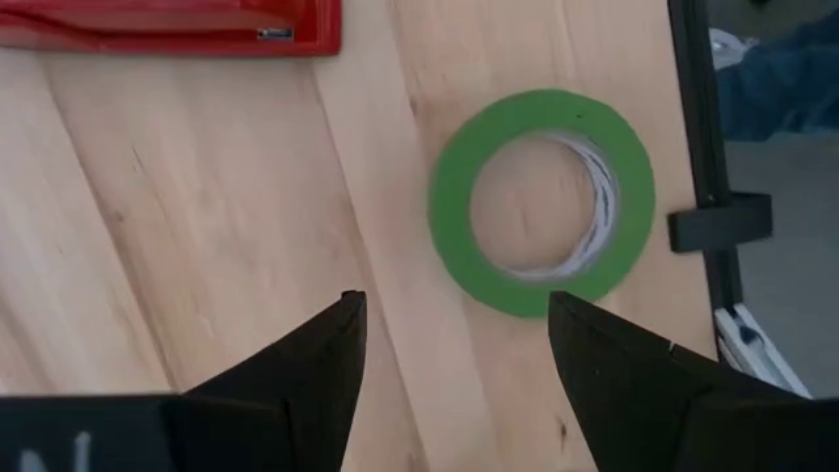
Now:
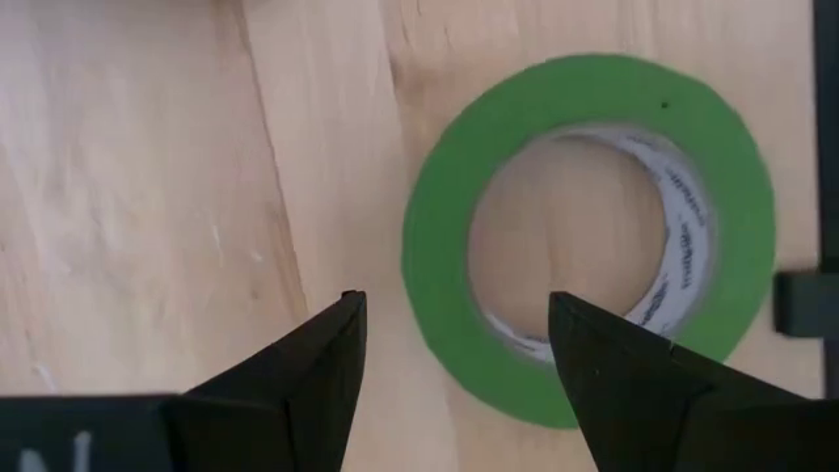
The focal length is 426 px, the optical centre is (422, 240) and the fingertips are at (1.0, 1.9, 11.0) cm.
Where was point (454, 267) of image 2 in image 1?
[463, 226]
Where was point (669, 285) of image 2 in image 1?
[598, 225]
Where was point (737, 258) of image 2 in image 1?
[633, 205]
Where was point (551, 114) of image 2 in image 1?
[513, 130]
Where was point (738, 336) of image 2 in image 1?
[638, 253]
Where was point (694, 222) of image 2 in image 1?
[607, 186]
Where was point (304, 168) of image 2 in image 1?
[361, 173]
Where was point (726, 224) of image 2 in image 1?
[624, 188]
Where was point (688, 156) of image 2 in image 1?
[599, 147]
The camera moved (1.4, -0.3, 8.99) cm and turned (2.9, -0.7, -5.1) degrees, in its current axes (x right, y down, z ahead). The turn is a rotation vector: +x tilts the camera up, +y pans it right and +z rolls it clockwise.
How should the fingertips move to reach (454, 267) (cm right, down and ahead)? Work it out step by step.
Same point in image 1: (463, 226)
Lens distortion: small
With the camera's turn undone = (463, 226) rotated by (-2.9, 0.7, 5.1) degrees = (468, 251)
Shift in y = 251 − 267 = -16 px
Pixels from centre = 251 − 240 = 11 px
Depth = (focal length × move down − pixels from centre × move ahead) / shift = (426 × (-0.3) − 11 × 8.99) / (-16) = (-127.8 − 98.89) / (-16) = -226.69 / (-16) = 14.2 cm
Right of the camera = (x − centre x) × depth / focal length = (454 − 422) × 14.2 / 426 = 1.1 cm
Down from the camera = (y − centre y) × depth / focal length = (267 − 240) × 14.2 / 426 = 0.9 cm
Offset = (right, down, depth) − fingertips = (1.1, 0.9, 14.2) − (1.0, 1.9, 11.0) = (0.1, -1.0, 3.2) cm
If I closed now, would that point be between the fingertips? no
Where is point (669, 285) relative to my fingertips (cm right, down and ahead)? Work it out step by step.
Same point in image 1: (598, 225)
Lens distortion: small
With the camera's turn undone = (598, 225) rotated by (-2.9, 0.7, 5.1) degrees = (604, 263)
Shift in x = 604 − 669 = -65 px
Pixels from centre = 604 − 422 = 182 px
Depth = (focal length × move right − pixels from centre × move ahead) / shift = (426 × 1.4 − 182 × 8.99) / (-65) = (596.4 − 1636.18) / (-65) = -1039.78 / (-65) = 16.0 cm
Right of the camera = (x − centre x) × depth / focal length = (669 − 422) × 16.0 / 426 = 9.3 cm
Down from the camera = (y − centre y) × depth / focal length = (285 − 240) × 16.0 / 426 = 1.7 cm
Offset = (right, down, depth) − fingertips = (9.3, 1.7, 16.0) − (1.0, 1.9, 11.0) = (8.3, -0.2, 5.0) cm
If I closed now, would that point be between the fingertips? no
